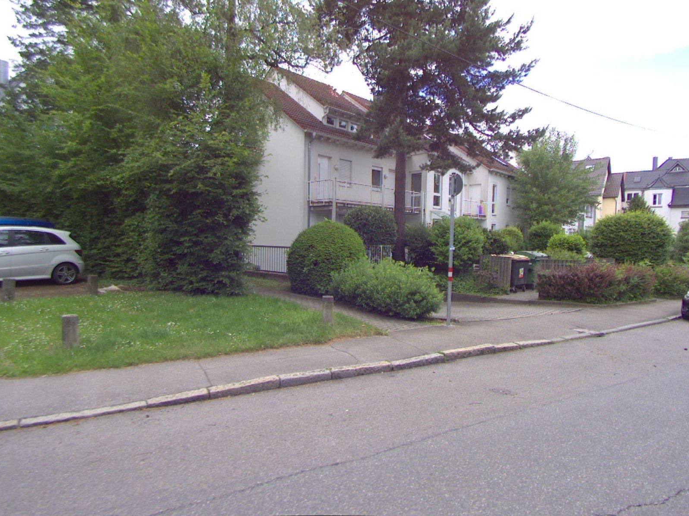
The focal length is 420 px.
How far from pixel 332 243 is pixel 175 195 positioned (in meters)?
3.88

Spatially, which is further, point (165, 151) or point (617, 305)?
point (617, 305)

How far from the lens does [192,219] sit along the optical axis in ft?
30.3

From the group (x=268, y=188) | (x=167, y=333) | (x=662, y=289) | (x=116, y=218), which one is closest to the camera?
(x=167, y=333)

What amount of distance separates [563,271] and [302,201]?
11555mm

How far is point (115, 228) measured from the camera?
1207cm

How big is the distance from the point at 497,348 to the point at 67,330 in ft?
22.4

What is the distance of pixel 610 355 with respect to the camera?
283 inches

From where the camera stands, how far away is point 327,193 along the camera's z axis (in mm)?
21689

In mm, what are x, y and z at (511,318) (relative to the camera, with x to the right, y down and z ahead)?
(3739, 1318, 9679)

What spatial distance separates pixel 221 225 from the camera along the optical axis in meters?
9.61

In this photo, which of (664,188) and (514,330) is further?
(664,188)

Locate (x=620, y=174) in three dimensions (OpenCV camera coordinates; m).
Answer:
(47.41, -13.84, 75.15)

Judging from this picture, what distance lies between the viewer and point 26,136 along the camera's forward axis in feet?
45.0

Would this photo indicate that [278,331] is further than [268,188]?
No

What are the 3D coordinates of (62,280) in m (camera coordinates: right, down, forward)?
(-8.10, 0.61, 11.82)

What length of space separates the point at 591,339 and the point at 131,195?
11090mm

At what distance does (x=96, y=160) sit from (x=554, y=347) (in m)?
12.0

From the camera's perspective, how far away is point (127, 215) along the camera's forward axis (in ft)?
37.7

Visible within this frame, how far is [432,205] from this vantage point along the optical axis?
84.3 ft

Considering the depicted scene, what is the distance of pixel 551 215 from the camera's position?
98.8ft

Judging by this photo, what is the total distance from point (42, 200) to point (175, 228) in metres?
9.03

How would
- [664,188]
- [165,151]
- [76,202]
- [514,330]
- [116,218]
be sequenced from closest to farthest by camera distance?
[514,330] → [165,151] → [116,218] → [76,202] → [664,188]
